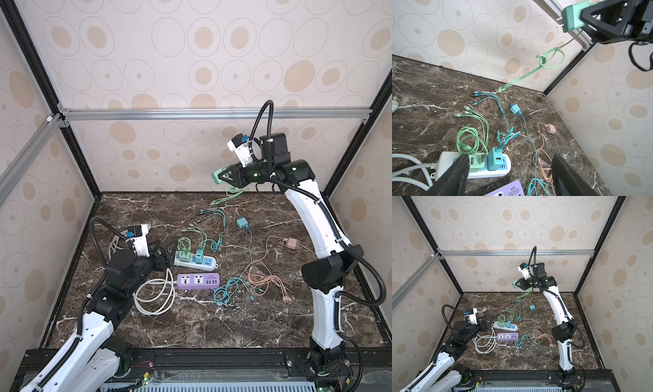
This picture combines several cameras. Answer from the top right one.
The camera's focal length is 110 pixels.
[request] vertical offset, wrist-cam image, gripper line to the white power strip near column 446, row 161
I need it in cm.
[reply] 14.6 cm down
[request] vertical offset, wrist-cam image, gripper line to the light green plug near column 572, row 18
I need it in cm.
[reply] 12.2 cm up
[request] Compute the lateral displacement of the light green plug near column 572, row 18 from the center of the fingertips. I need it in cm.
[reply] 12.7 cm right
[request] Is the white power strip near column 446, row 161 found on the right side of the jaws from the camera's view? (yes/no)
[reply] No
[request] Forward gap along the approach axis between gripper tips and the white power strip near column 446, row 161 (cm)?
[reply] About 10.4 cm
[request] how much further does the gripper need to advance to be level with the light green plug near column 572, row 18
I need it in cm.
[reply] About 19.5 cm
